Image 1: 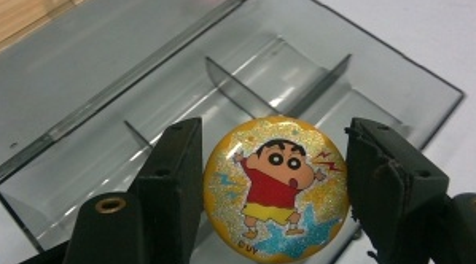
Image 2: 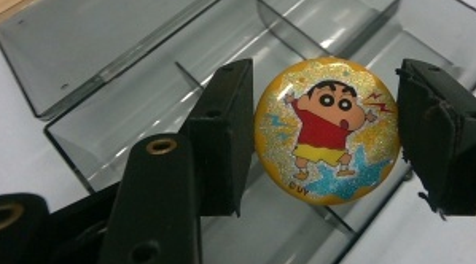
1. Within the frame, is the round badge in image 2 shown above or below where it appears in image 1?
above
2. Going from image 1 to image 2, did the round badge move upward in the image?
yes
